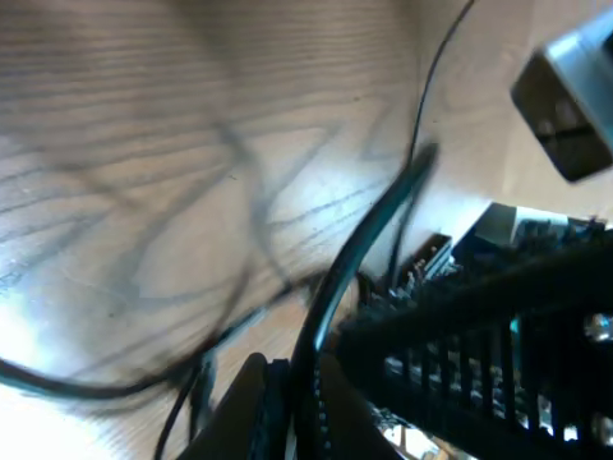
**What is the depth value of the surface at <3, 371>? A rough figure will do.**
about 16 centimeters

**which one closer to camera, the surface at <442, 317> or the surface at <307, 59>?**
the surface at <442, 317>

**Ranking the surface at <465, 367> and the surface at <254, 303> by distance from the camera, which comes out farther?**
the surface at <254, 303>

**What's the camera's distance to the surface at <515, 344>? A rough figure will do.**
about 10 centimeters

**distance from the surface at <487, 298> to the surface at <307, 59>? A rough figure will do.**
about 22 centimeters

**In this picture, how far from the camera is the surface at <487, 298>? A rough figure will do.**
about 10 centimeters

